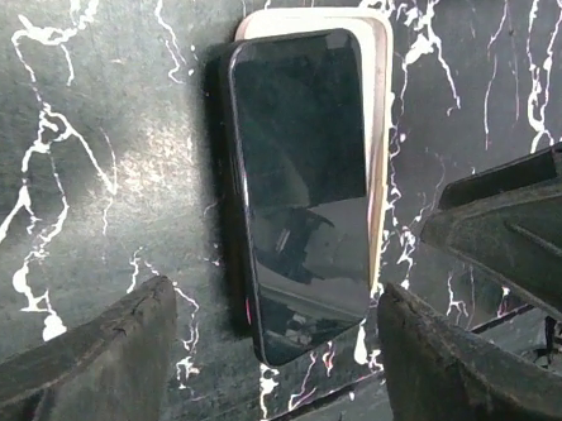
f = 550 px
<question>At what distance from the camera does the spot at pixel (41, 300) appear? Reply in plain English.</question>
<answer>The depth is 21.0 centimetres.</answer>
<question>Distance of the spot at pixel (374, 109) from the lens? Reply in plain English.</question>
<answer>It's roughly 27.0 centimetres from the lens.</answer>
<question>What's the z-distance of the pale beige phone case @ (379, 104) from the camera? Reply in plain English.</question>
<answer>Maybe 27.1 centimetres.</answer>
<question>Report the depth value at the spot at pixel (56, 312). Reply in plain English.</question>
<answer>Somewhere near 21.5 centimetres.</answer>
